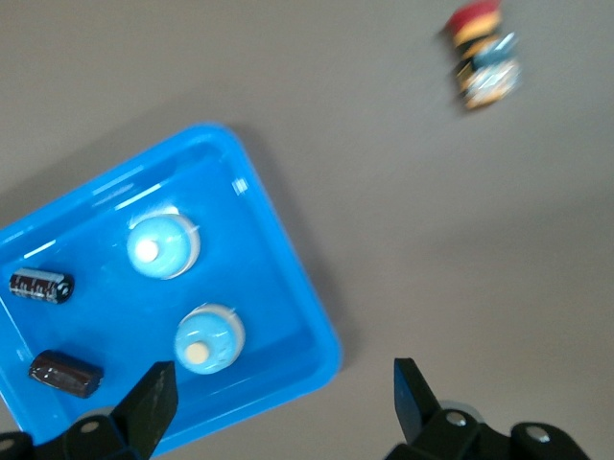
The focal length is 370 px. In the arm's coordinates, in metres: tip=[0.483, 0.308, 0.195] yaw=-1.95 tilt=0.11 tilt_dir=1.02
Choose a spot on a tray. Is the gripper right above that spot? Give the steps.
Tray: pixel (308, 288)
Going straight down, the gripper lands at: (318, 273)
Gap right in the image: about -0.007 m
Gap up in the image: about -0.008 m
Image right, in the arm's axes = (cos(yaw), sin(yaw)) = (cos(-1.95), sin(-1.95)) = (-0.370, -0.929)
Image up, in the arm's axes = (-sin(yaw), cos(yaw)) = (0.929, -0.370)
Move = gap right * image right + gap up * image up = -0.007 * (-0.370, -0.929) + (-0.008) * (0.929, -0.370) = (-0.005, 0.009) m
New position = tip + move = (0.483, 0.308) + (-0.005, 0.009) = (0.478, 0.317) m
Length of the move = sqrt((-0.005)^2 + 0.009^2) = 0.010 m
Lined up (within 0.02 m)? 0.010 < 0.02, so yes
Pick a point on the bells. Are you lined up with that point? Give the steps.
Bells: pixel (163, 246)
Going straight down, the gripper lands at: (318, 273)
Gap right in the image: about -0.133 m
Gap up in the image: about 0.032 m
Image right, in the arm's axes = (cos(yaw), sin(yaw)) = (cos(-1.95), sin(-1.95)) = (-0.370, -0.929)
Image up, in the arm's axes = (-sin(yaw), cos(yaw)) = (0.929, -0.370)
Move = gap right * image right + gap up * image up = -0.133 * (-0.370, -0.929) + 0.032 * (0.929, -0.370) = (0.079, 0.112) m
New position = tip + move = (0.483, 0.308) + (0.079, 0.112) = (0.562, 0.420) m
Length of the move = sqrt(0.079^2 + 0.112^2) = 0.137 m
Lined up (within 0.02 m)? 0.137 >= 0.02, so no
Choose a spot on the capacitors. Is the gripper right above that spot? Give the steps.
Capacitors: pixel (41, 286)
Going straight down, the gripper lands at: (318, 273)
Gap right in the image: about -0.263 m
Gap up in the image: about -0.007 m
Image right, in the arm's axes = (cos(yaw), sin(yaw)) = (cos(-1.95), sin(-1.95)) = (-0.370, -0.929)
Image up, in the arm's axes = (-sin(yaw), cos(yaw)) = (0.929, -0.370)
Move = gap right * image right + gap up * image up = -0.263 * (-0.370, -0.929) + (-0.007) * (0.929, -0.370) = (0.091, 0.247) m
New position = tip + move = (0.483, 0.308) + (0.091, 0.247) = (0.574, 0.555) m
Length of the move = sqrt(0.091^2 + 0.247^2) = 0.263 m
Lined up (within 0.02 m)? 0.263 >= 0.02, so no
